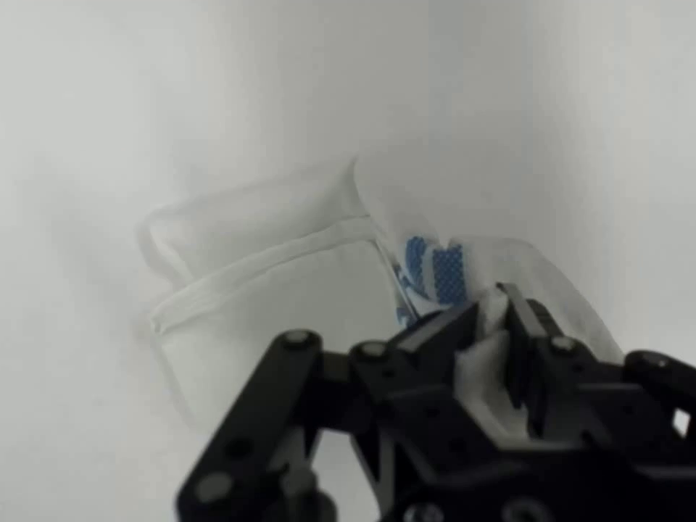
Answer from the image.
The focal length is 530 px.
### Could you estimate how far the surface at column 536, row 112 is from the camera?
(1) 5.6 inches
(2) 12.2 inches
(2) 12.2 inches

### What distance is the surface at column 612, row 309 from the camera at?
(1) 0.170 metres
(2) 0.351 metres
(2) 0.351 metres

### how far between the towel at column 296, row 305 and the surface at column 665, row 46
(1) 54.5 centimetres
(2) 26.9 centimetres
(2) 26.9 centimetres

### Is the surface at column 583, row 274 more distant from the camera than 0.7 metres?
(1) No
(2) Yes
(1) No

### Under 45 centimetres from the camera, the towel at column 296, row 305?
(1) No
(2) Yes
(2) Yes

